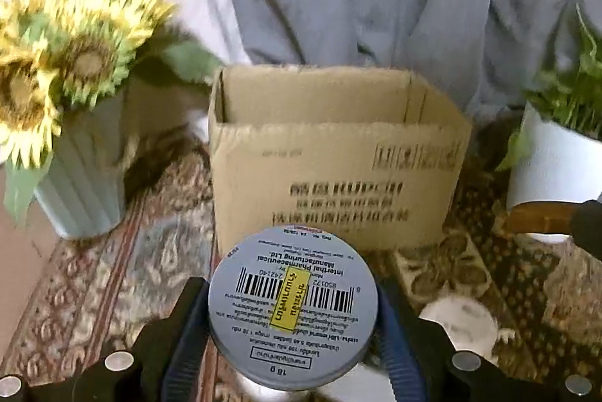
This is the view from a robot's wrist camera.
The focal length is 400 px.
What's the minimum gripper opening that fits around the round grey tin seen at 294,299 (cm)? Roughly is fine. My estimate is 4 centimeters.
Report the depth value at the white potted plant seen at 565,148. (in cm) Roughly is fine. 34 centimeters, roughly.
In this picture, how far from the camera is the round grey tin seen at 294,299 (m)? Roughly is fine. Depth: 0.10 meters.
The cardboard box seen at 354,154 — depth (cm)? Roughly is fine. Close to 32 centimeters.
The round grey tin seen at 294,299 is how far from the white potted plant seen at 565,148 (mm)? About 380 millimeters.
